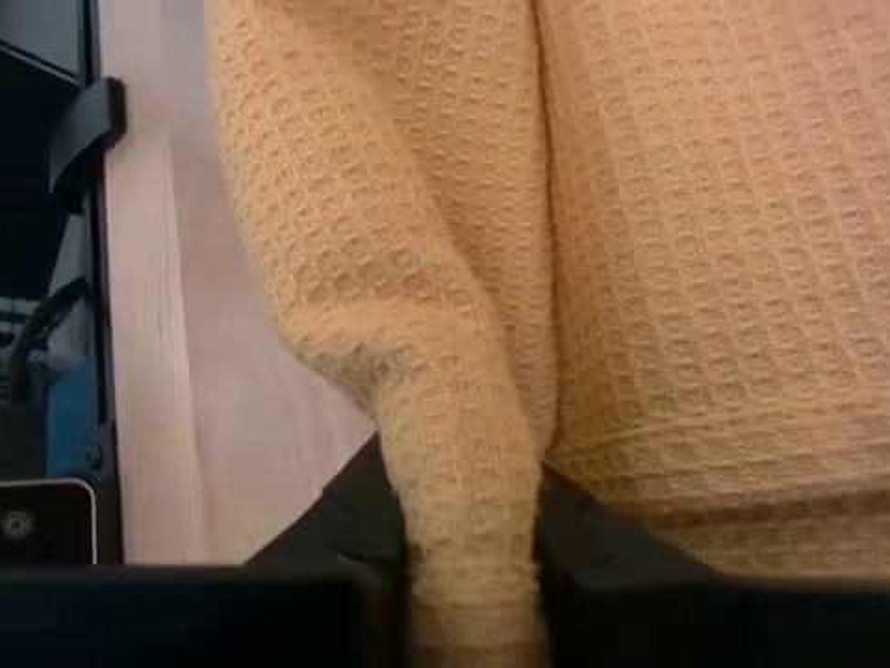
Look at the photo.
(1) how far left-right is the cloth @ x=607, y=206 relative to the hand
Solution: About 1.1 inches right, I think.
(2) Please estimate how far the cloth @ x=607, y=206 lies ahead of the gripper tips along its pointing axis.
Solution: Approximately 0.4 inches.
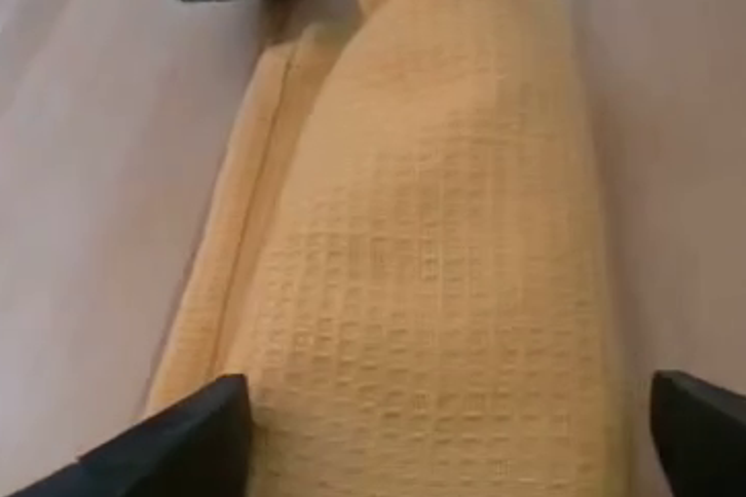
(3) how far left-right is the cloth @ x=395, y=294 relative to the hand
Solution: About 0.3 inches left, I think.
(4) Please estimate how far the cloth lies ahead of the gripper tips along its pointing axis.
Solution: Approximately 0.9 inches.
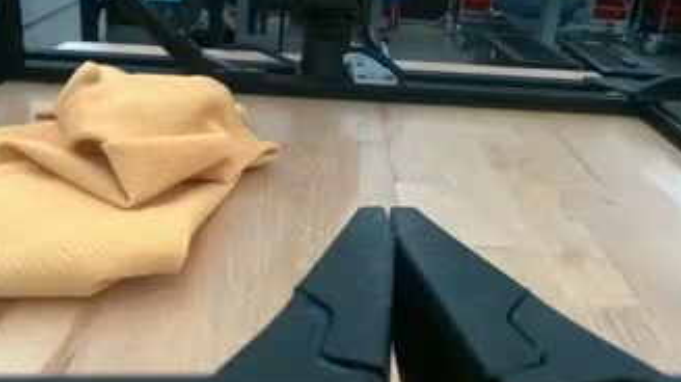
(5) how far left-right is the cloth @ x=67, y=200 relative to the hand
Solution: About 7.1 inches left, I think.
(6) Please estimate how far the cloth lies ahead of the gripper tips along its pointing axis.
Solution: Approximately 11.7 inches.
